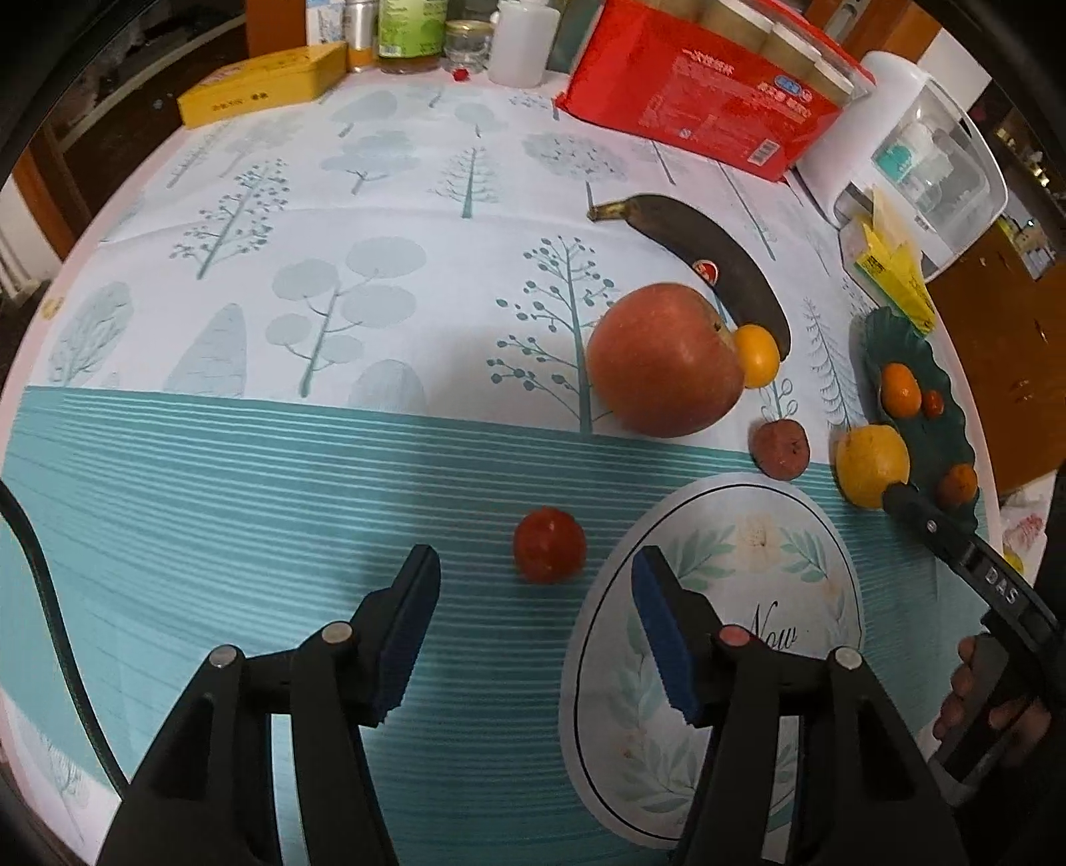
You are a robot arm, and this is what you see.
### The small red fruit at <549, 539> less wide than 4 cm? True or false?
true

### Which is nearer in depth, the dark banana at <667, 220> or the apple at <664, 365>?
the apple

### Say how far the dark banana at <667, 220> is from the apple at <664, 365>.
approx. 14.2 cm

